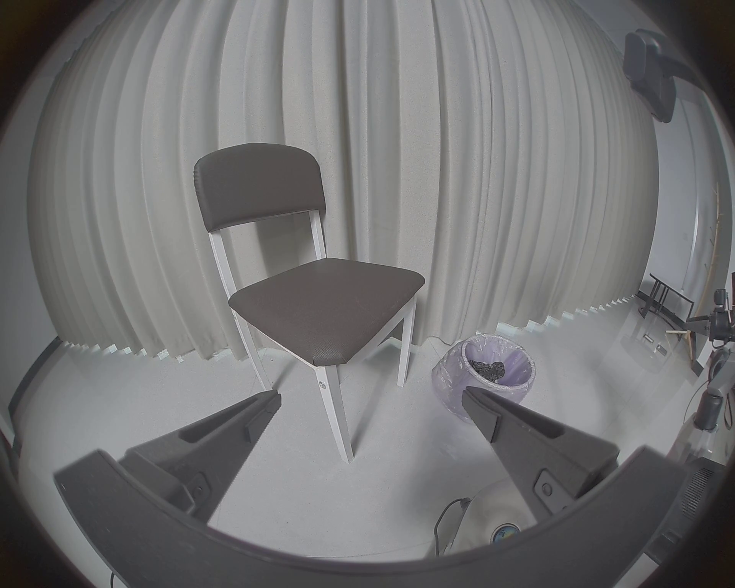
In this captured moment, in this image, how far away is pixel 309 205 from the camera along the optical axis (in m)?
0.588

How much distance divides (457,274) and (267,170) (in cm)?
74.2

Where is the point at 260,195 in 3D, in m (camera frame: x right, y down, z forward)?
(-0.274, -0.259, 0.452)

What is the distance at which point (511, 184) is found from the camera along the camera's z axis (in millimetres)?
607

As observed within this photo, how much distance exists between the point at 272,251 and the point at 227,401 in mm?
613

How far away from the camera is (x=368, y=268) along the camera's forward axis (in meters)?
0.575

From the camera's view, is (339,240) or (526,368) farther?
(339,240)

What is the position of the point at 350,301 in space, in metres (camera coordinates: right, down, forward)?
(-0.030, 0.015, 0.393)

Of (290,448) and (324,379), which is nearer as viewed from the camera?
(324,379)

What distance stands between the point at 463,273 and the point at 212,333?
3.766 ft

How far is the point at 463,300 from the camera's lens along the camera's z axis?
2.589 ft

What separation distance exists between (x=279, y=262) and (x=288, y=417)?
0.558 meters

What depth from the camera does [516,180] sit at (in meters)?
0.597

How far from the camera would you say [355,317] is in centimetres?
34.4

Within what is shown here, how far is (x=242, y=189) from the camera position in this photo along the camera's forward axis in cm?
41.1

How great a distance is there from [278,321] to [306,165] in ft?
1.615

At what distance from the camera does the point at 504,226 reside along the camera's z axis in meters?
0.701

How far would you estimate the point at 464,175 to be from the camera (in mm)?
582

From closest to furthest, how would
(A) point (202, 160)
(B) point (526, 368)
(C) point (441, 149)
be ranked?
(A) point (202, 160), (B) point (526, 368), (C) point (441, 149)

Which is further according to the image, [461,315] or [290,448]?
[461,315]

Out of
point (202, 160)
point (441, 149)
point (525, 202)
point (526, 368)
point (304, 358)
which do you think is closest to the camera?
point (304, 358)

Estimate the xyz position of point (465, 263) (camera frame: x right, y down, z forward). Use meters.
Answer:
(0.384, -0.117, 0.710)

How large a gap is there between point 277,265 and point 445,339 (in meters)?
0.802
